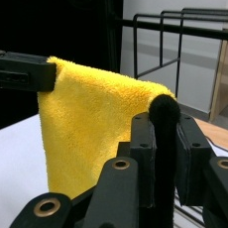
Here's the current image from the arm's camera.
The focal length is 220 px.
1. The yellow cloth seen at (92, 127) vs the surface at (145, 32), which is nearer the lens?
the yellow cloth seen at (92, 127)
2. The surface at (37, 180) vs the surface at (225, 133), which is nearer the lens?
the surface at (37, 180)
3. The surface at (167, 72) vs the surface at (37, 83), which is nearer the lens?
the surface at (37, 83)
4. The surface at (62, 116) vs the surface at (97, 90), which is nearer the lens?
the surface at (97, 90)
